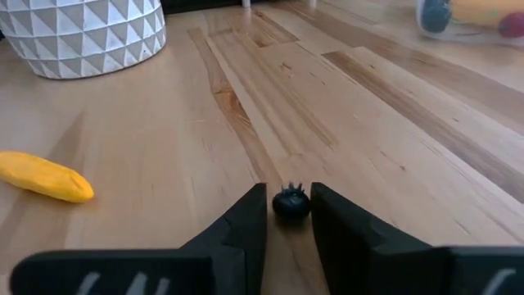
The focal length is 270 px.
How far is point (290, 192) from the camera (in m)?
0.104
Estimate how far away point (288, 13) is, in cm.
34.5
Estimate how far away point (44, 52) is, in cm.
20.2
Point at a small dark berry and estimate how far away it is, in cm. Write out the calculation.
Position in the image: (291, 201)
Edge pixels: (283, 186), (298, 220)
Size in pixels = √((298 − 283)² + (220 − 186)²) = 37 px
True size ≈ 1.4 cm
Distance = focal length × true size ÷ size in pixels = 270 × 1.4 ÷ 37 = 10.2 cm
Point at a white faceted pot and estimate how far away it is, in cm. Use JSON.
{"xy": [83, 34], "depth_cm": 19.9}
